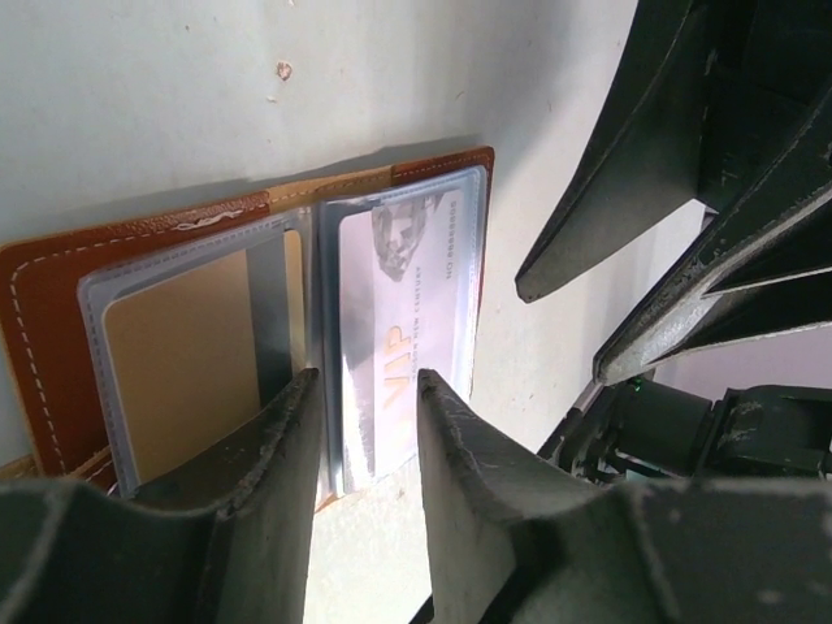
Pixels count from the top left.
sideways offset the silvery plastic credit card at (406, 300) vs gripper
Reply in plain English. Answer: My estimate is 0.011 meters to the right.
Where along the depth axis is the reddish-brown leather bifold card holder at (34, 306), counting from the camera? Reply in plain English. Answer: The camera is 0.094 meters from the reddish-brown leather bifold card holder at (34, 306).
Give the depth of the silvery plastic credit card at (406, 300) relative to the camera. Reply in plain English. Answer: It's 0.166 meters away.
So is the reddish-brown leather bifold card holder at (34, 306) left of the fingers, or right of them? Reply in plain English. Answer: Left, I think.
